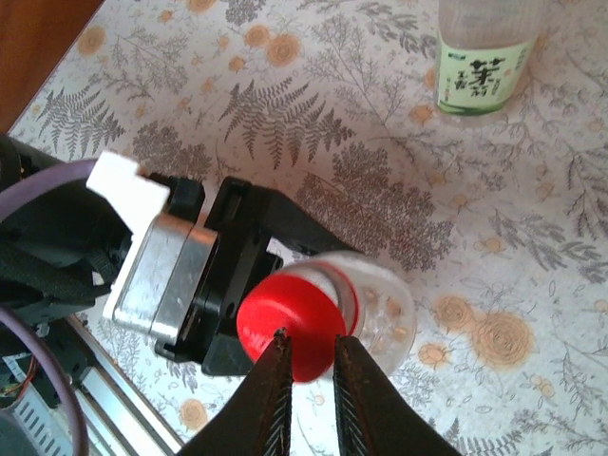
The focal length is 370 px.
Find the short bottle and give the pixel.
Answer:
(385, 309)

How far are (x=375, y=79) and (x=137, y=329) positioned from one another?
0.336 metres

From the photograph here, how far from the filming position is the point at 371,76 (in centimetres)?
37.6

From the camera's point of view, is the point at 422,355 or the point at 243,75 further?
the point at 243,75

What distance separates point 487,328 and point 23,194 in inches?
12.53

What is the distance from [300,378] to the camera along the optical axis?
0.330 ft

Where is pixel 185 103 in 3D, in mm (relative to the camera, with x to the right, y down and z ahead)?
(-143, -153, 439)

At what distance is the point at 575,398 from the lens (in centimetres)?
27.7

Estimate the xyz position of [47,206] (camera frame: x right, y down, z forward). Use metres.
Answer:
(-0.120, -0.012, 0.169)

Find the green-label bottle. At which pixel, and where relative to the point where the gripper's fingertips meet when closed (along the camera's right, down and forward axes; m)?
(484, 57), offset (0.114, -0.144, 0.140)

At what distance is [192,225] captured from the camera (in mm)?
131

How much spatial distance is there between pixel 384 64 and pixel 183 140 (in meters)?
0.237

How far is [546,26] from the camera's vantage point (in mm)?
336

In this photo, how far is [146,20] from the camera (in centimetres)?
48.4

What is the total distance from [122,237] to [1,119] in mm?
544

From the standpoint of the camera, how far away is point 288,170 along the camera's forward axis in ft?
1.255

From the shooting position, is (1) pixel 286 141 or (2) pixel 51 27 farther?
(2) pixel 51 27

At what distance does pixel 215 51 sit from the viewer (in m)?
0.441
